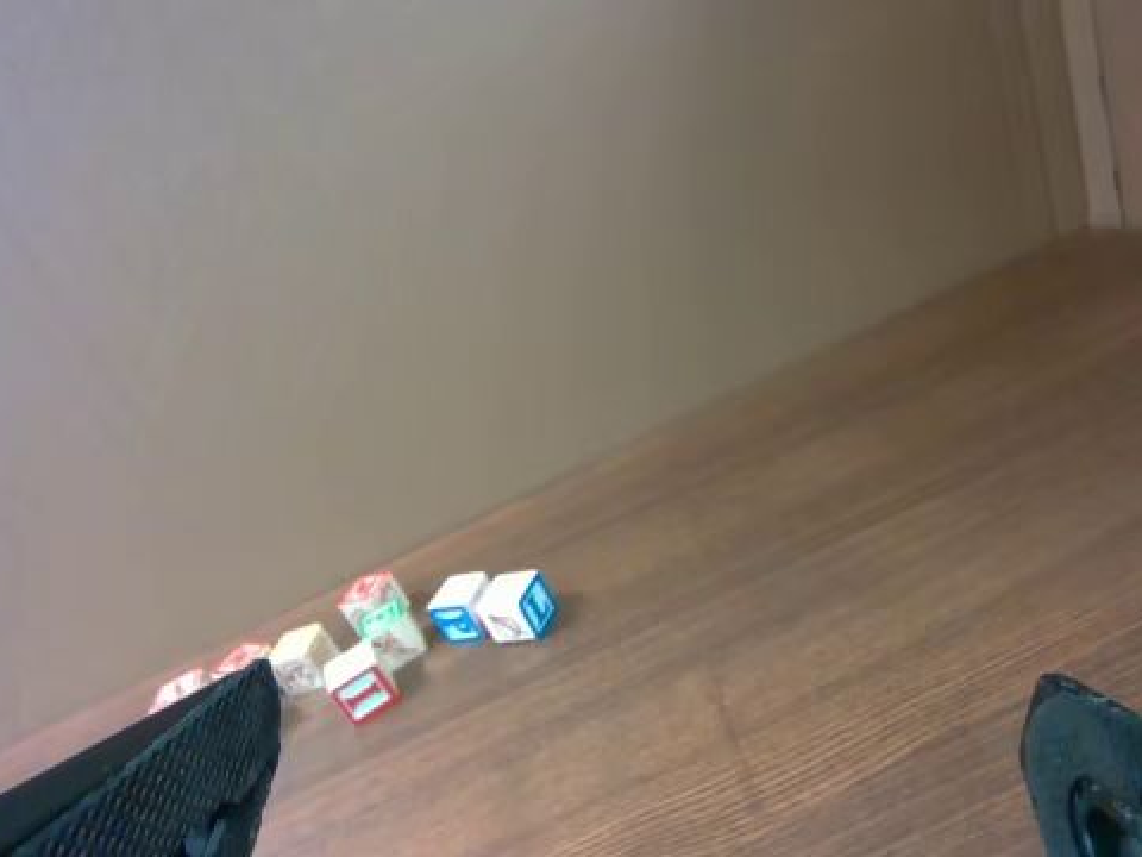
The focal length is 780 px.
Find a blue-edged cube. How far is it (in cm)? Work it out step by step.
Position in the image: (519, 608)
Edges: (479, 611), (555, 602)
Size in the image = √((555 - 479)² + (611 - 602)²) = 77 px
True size ≈ 4.4 cm
Distance = focal length · true size / size in the image = 780 · 4.4 / 77 = 44.6 cm
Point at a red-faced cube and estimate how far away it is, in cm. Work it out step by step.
Position in the image: (360, 682)
Edges: (341, 656), (377, 712)
Size in the image = √((377 - 341)² + (712 - 656)²) = 67 px
True size ≈ 3.9 cm
Distance = focal length · true size / size in the image = 780 · 3.9 / 67 = 45.4 cm
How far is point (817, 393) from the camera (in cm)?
59.5
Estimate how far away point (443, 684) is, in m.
0.45
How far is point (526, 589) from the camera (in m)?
0.45
